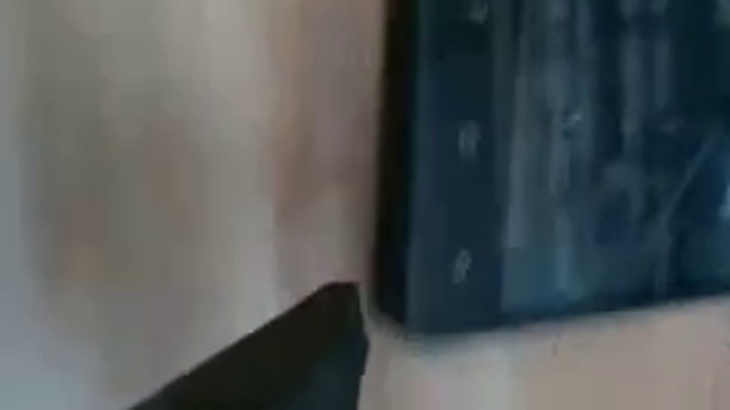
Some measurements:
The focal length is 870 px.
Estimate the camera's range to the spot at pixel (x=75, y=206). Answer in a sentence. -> The camera is separated from the spot at pixel (x=75, y=206) by 0.127 m.
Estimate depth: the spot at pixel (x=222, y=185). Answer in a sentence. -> The camera sees the spot at pixel (x=222, y=185) at a depth of 0.136 m.
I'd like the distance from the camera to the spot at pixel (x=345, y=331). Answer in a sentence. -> The spot at pixel (x=345, y=331) has a depth from the camera of 0.091 m.
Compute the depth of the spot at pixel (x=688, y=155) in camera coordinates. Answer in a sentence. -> As far as I can tell, the spot at pixel (x=688, y=155) is 0.178 m from the camera.
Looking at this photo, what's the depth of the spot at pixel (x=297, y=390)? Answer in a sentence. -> In camera coordinates, the spot at pixel (x=297, y=390) has a depth of 0.077 m.
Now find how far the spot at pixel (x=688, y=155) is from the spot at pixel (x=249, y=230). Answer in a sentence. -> The spot at pixel (x=249, y=230) and the spot at pixel (x=688, y=155) are 0.096 m apart.
